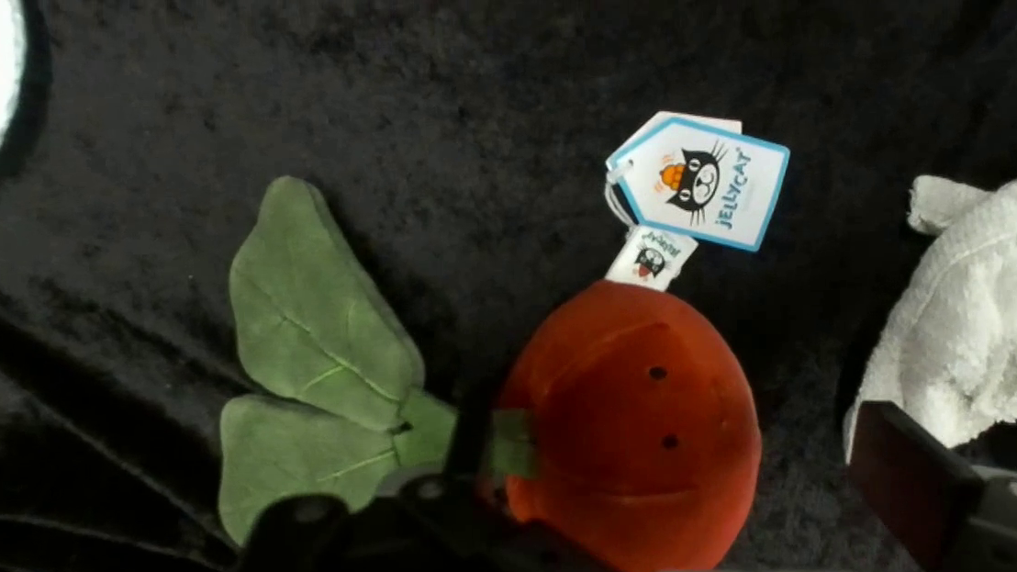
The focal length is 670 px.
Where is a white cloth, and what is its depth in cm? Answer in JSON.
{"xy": [1005, 343], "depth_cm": 18.5}
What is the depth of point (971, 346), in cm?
18.1
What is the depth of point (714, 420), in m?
0.158
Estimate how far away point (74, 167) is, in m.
0.206
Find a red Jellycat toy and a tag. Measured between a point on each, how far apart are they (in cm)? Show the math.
Red Jellycat toy: pixel (625, 383), depth ≈ 16.0 cm
Tag: pixel (698, 172), depth ≈ 20.4 cm
Difference across the image ≈ 6.6 cm
Depth difference = 20.4 - 16.0 = 4.4 cm
Distance = √(difference across the image² + depth difference²) = √(6.6² + 4.4²) = 7.9 cm
